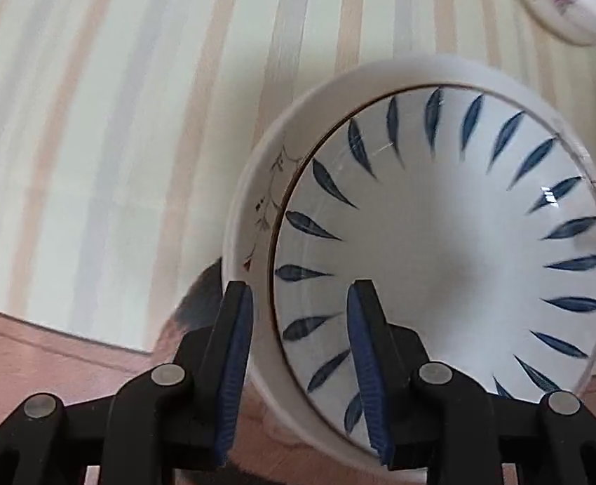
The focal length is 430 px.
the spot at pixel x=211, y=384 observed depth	8cm.
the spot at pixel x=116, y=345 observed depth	20cm.
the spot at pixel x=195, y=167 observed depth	22cm.
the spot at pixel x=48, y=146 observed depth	21cm.
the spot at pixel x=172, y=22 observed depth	23cm.
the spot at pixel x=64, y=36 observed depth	22cm.
